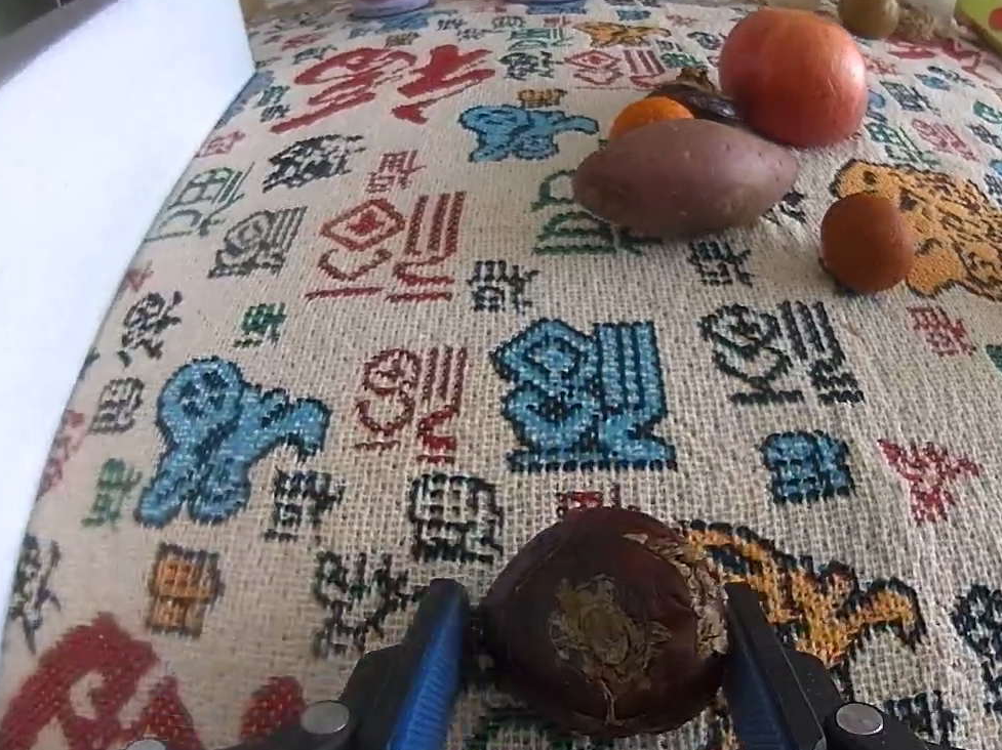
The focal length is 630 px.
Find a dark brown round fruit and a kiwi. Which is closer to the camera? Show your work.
Dark brown round fruit: at (607, 641), depth: about 9.7 cm
Kiwi: at (869, 9), depth: about 35.0 cm
Comparison: 9.7 < 35.0
Closer to the camera: dark brown round fruit
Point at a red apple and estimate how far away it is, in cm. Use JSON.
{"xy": [792, 78], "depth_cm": 21.6}
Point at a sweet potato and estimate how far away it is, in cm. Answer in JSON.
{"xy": [684, 189], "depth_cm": 17.6}
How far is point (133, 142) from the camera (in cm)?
19.6
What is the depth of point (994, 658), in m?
0.117
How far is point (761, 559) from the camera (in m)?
0.134
